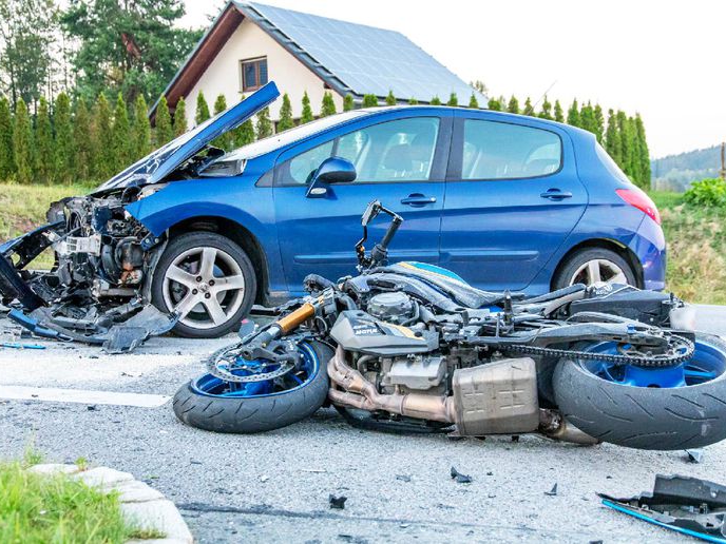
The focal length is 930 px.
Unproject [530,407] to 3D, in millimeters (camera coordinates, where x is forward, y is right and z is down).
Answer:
(3757, 678, 550)

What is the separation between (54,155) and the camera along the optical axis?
72.5ft

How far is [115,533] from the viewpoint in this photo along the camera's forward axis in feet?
7.98

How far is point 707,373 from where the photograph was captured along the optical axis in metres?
3.77

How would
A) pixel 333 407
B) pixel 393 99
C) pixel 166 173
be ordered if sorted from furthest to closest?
pixel 393 99
pixel 166 173
pixel 333 407

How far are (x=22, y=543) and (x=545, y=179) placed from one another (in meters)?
5.60

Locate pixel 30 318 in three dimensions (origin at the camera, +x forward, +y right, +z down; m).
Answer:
(6.50, -2.34, 0.33)

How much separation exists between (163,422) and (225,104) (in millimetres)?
20698

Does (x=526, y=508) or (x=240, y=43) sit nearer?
(x=526, y=508)

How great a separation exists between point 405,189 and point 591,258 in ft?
5.18

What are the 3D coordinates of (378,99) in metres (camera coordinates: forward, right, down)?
(25.52, 0.42, -4.75)

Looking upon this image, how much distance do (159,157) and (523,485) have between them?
432 centimetres

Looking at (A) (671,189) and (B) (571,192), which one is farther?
(A) (671,189)

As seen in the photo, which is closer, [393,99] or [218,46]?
[393,99]

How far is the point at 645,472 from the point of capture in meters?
3.72

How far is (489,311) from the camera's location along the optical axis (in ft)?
13.7

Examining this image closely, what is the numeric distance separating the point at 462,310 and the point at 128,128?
1968 cm

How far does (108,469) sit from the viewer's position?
3.11 meters

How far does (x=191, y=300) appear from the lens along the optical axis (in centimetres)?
669

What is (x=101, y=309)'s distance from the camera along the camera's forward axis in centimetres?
676

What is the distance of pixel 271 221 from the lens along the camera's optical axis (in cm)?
676

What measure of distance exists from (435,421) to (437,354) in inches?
11.4

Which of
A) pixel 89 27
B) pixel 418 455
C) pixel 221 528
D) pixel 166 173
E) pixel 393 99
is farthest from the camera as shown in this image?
pixel 89 27
